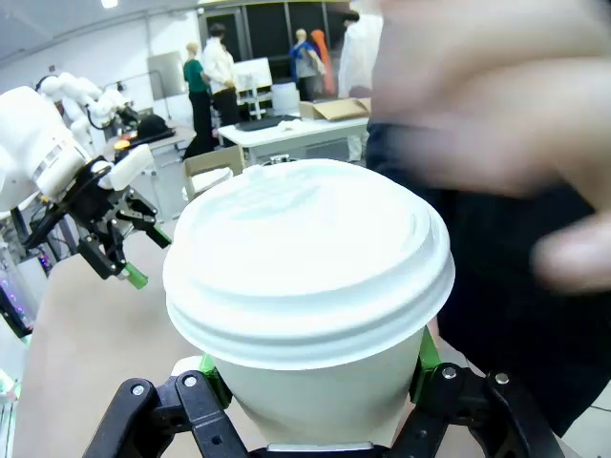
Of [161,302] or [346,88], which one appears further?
[346,88]

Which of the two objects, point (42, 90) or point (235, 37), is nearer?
point (42, 90)

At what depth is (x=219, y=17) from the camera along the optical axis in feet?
17.450

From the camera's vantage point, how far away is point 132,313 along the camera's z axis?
1.740ft

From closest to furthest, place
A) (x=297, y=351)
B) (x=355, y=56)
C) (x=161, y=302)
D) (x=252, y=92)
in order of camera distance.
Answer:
(x=297, y=351), (x=161, y=302), (x=355, y=56), (x=252, y=92)

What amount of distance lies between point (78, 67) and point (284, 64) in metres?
3.751

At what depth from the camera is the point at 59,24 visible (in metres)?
3.478

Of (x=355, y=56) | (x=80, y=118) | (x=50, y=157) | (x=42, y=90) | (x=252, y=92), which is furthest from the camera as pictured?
(x=252, y=92)

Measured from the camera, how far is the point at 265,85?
479.9cm

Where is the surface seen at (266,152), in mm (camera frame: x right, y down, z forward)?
(-175, -374, 1513)

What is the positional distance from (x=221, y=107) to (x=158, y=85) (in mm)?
2295

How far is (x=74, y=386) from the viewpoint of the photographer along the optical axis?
0.389m

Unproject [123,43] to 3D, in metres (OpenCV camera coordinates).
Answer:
(-3.108, -3.285, 4.697)

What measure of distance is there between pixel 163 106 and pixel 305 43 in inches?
105.19

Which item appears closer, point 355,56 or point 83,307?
point 83,307

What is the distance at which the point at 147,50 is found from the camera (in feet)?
16.326

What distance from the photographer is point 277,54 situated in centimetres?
585.7

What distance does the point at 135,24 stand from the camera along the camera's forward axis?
466.8 centimetres

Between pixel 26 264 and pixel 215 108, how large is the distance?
3.049m

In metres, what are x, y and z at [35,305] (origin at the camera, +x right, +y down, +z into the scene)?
(-1.771, 0.457, 1.752)

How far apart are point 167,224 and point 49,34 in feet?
18.137

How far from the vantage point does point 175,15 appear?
4983mm

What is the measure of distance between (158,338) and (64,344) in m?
0.192
